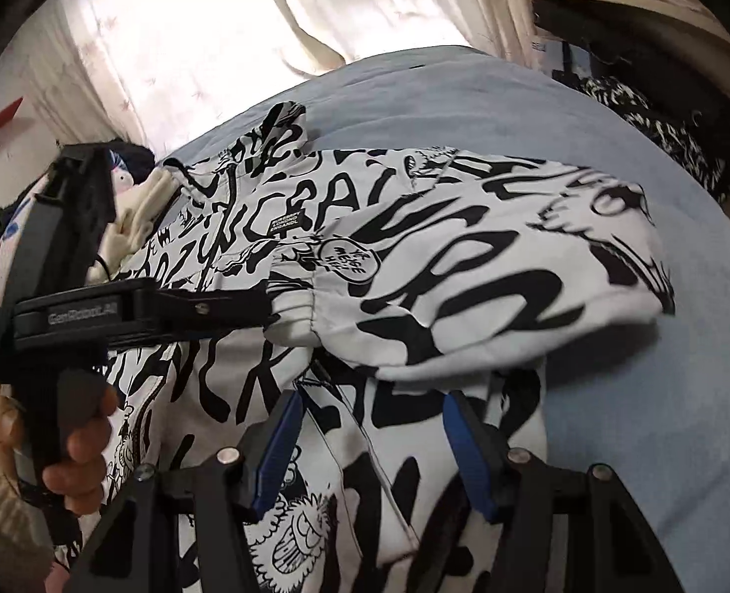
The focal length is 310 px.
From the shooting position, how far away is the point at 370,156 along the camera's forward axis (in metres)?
0.37

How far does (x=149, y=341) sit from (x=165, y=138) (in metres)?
1.49

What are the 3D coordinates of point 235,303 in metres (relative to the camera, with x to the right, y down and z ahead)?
(-0.064, 0.003, 0.140)

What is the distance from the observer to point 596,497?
4.8 cm

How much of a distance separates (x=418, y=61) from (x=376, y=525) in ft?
3.27

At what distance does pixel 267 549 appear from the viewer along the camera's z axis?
126mm

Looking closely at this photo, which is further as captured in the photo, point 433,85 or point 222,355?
point 433,85

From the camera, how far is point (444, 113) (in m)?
0.41

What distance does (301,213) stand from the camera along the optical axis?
335 millimetres

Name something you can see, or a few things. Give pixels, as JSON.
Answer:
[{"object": "sleeve", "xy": [496, 293]}, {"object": "bed", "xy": [645, 184]}]

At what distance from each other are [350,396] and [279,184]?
1.084 ft

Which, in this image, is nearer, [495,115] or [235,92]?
[495,115]

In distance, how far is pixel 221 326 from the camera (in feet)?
0.44

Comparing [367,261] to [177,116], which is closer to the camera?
[367,261]

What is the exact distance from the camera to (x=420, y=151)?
34.0 centimetres

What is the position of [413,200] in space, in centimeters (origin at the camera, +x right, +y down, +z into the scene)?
(4.3, -8.8, 26.7)

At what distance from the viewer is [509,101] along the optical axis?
383mm

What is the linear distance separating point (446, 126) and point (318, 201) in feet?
0.71
